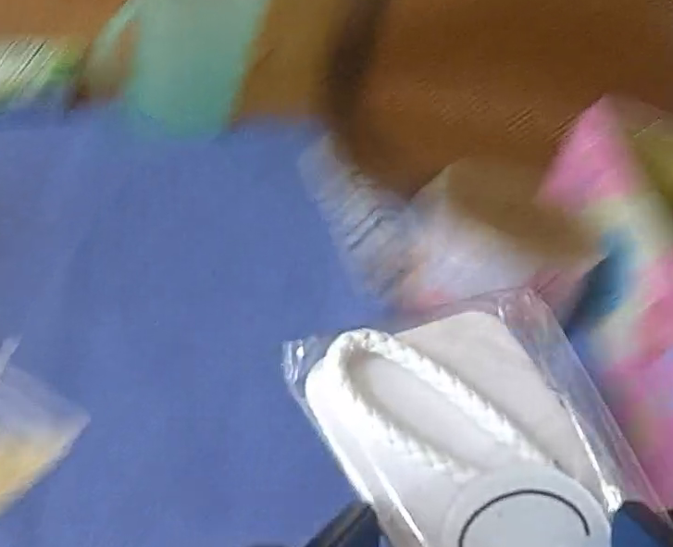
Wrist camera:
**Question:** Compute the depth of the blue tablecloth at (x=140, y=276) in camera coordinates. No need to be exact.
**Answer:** It's about 30 cm away.

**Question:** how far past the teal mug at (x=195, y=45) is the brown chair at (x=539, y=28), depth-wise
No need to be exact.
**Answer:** Roughly 11 cm farther from the camera.

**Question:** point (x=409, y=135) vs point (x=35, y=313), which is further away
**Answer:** Point (x=409, y=135).

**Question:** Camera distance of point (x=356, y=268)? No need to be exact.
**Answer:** Point (x=356, y=268) sits about 33 cm away.

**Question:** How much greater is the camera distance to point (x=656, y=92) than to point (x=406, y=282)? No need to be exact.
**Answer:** Approximately 23 cm.

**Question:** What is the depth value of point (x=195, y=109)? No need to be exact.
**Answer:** It's 43 cm away.

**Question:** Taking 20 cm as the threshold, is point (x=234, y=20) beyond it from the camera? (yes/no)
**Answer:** Yes.

